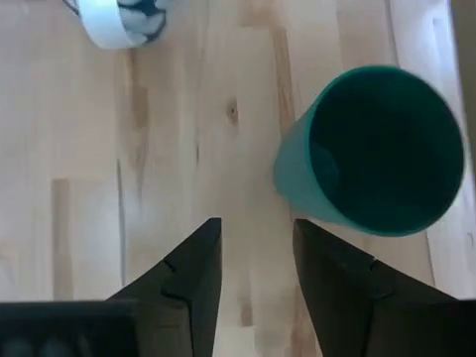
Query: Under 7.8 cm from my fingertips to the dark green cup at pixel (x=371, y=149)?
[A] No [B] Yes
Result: [A] No
